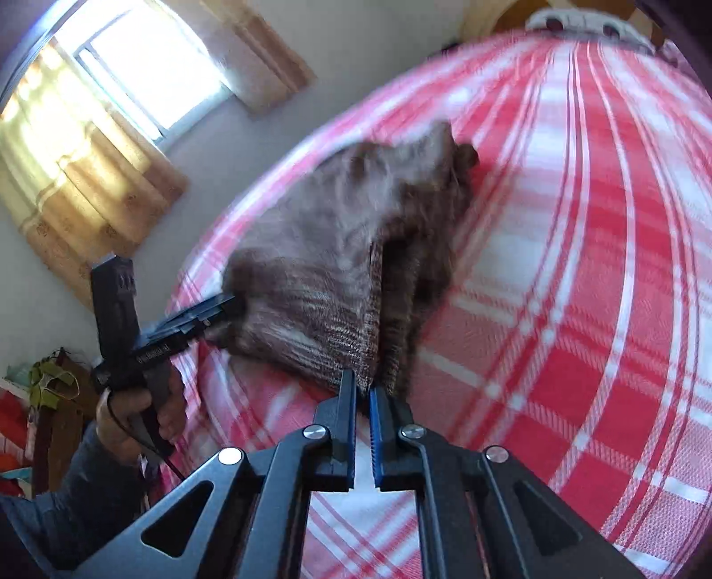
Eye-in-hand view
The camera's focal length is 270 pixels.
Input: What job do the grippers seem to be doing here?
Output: Handling or folding a brown cloth on a bed
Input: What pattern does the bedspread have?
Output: Red and white plaid
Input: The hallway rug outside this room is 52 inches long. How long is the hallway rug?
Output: The hallway rug is 52 inches long.
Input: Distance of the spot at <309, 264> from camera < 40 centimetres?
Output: Yes.
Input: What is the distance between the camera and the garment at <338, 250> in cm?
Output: Around 16.9 centimetres.
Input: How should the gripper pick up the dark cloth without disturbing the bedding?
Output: Pinch only a raised fold of the dark cloth and lift it gently, so the sheet beneath isn't caught.
